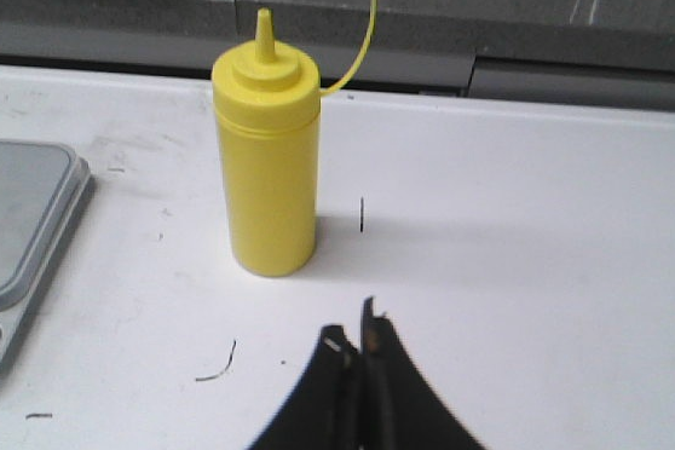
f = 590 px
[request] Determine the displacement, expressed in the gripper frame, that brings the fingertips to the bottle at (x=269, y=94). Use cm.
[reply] 4.7 centimeters to the left, 1.3 centimeters up and 22.6 centimeters forward
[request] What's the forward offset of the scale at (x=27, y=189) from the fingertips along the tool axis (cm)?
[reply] 31.0 centimeters
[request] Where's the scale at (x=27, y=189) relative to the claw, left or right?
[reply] Left
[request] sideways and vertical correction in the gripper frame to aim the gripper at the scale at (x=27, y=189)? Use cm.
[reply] 23.6 centimeters to the left and 7.0 centimeters down
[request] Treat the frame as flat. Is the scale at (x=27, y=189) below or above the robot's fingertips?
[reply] Above
